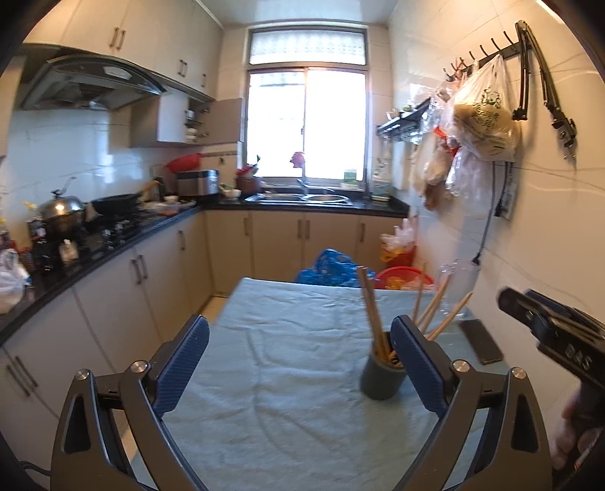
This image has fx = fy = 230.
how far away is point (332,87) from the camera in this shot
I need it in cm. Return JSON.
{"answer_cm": 174.2}
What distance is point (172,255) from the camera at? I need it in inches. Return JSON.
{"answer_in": 47.8}
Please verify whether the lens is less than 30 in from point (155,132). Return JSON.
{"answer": false}
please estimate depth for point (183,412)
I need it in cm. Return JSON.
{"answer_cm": 27.2}
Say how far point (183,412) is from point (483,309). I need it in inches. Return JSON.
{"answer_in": 35.7}
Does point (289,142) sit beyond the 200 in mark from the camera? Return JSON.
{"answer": false}
